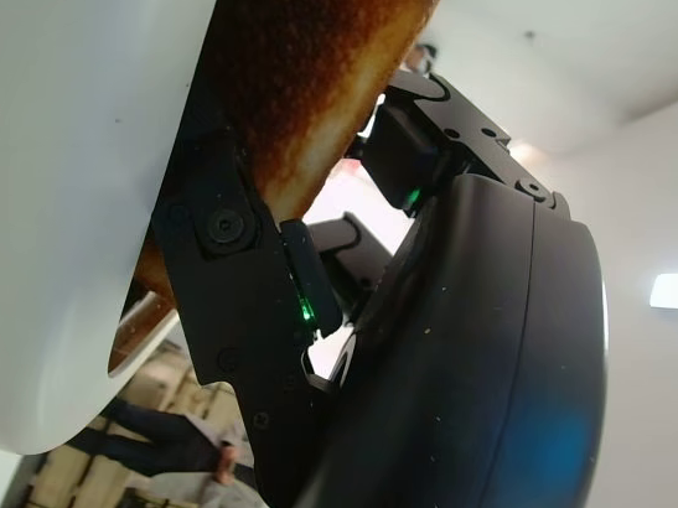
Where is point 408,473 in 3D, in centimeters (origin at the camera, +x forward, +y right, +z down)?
(5.2, 1.0, 3.1)

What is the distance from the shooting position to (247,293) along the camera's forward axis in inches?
2.73

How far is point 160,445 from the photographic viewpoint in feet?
5.535

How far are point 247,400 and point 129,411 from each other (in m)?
2.038

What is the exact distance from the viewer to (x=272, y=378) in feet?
0.222

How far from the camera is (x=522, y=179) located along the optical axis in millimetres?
89

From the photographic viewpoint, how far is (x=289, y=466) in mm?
66

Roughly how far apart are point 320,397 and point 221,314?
0.024 m

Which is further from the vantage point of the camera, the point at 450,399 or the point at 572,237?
the point at 572,237

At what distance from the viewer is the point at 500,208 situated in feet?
0.242

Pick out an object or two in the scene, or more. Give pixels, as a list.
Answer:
- toast (316, 67)

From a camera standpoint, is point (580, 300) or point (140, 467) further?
point (140, 467)

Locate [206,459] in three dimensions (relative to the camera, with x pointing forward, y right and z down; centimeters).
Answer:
(168.8, -60.7, 93.9)

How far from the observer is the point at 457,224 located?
0.070 meters

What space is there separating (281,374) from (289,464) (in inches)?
0.61

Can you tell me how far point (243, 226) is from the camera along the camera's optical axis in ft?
0.231
